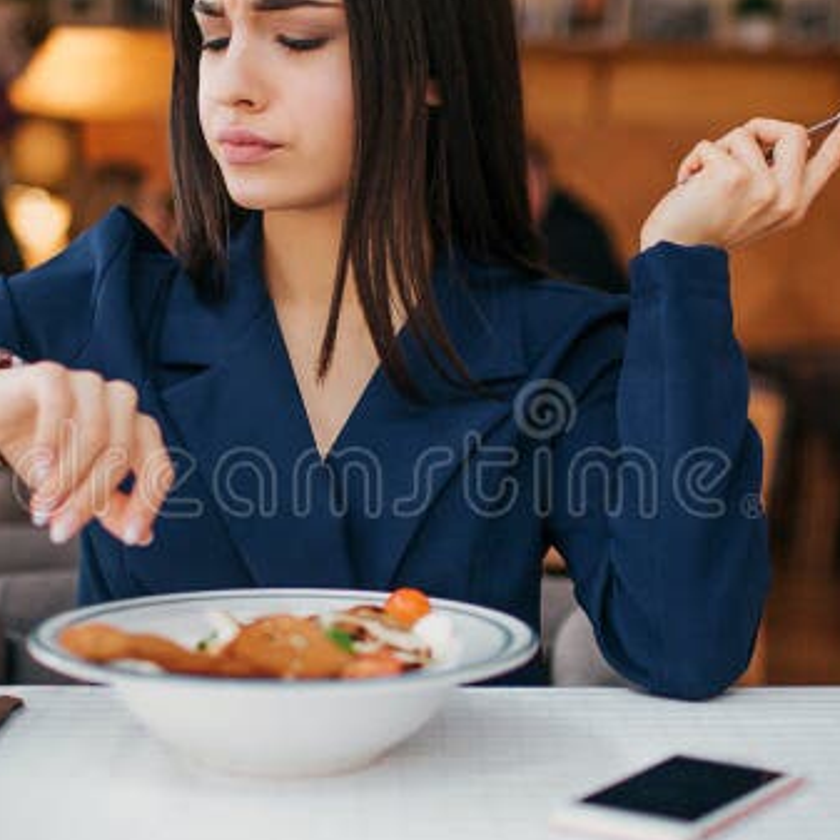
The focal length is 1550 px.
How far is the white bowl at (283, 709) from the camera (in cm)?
70.9
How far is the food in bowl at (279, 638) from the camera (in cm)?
77.3
